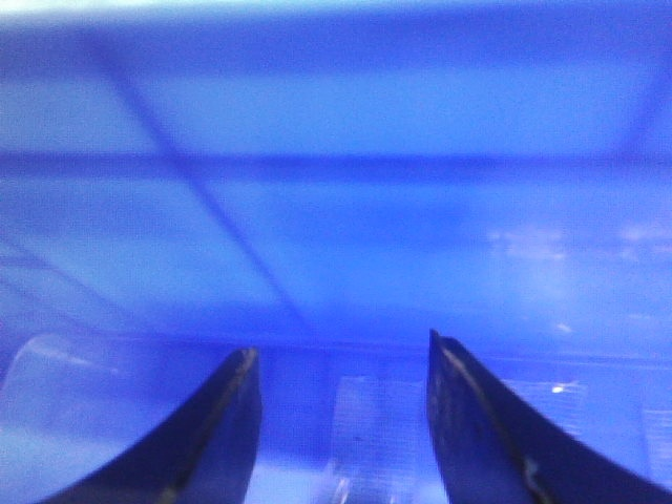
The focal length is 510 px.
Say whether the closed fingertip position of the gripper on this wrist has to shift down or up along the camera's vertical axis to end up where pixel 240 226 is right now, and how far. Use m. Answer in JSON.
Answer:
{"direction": "up", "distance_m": 0.035}

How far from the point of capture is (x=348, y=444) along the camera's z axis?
0.18 meters

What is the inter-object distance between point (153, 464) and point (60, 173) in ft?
0.19

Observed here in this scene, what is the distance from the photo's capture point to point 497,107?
70mm

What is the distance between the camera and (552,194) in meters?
0.09

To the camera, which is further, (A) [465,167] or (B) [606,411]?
(B) [606,411]

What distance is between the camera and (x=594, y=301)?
13.1 centimetres

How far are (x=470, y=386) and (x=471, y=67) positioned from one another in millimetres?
62

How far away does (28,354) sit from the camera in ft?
0.68

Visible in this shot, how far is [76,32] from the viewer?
6.6 cm

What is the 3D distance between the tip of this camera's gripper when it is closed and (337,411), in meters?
0.07

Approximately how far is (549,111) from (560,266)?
53mm

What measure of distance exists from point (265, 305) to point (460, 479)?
0.250 feet

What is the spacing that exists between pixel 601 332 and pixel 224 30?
0.447 feet

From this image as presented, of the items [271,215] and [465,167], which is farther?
[271,215]

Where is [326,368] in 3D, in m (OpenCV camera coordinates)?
(-0.005, 0.047, 0.189)

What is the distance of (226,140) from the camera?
0.08 meters

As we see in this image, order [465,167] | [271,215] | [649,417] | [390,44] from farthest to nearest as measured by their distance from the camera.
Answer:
1. [649,417]
2. [271,215]
3. [465,167]
4. [390,44]

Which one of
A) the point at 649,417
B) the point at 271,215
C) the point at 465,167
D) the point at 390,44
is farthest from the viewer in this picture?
the point at 649,417

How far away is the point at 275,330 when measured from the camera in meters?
0.18

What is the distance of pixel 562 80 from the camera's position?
65mm

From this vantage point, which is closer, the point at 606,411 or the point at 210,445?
the point at 210,445

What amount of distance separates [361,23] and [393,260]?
6.5cm

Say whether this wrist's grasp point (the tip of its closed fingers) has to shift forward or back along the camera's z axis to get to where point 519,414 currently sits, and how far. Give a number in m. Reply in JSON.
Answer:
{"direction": "back", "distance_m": 0.034}

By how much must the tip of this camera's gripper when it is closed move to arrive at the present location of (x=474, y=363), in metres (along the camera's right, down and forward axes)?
(0.026, -0.007, -0.014)

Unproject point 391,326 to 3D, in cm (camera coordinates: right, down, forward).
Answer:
(1.6, 2.7, 16.5)

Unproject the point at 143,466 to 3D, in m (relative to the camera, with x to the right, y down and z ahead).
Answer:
(-0.027, 0.031, 0.072)
